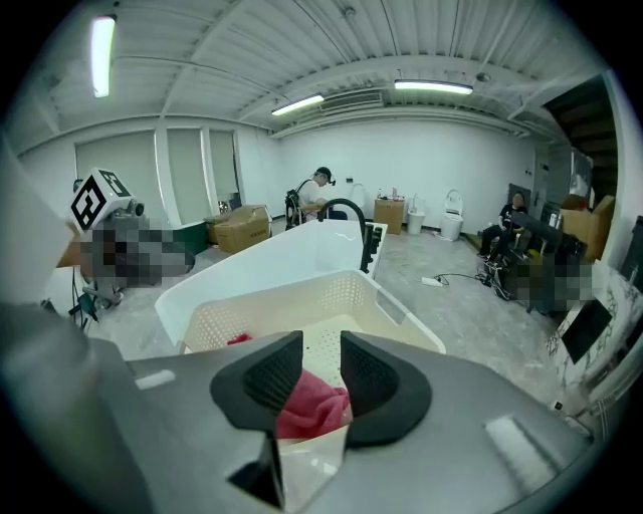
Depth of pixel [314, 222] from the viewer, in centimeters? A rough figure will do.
Maybe 154 cm.

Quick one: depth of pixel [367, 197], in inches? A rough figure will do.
About 152 in from the camera.

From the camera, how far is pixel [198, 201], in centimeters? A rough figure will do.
288 cm or so.

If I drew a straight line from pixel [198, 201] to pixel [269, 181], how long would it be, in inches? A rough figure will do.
Looks like 90 in.

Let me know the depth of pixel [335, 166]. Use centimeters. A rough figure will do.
Its depth is about 387 cm.

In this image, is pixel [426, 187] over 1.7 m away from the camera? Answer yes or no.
yes

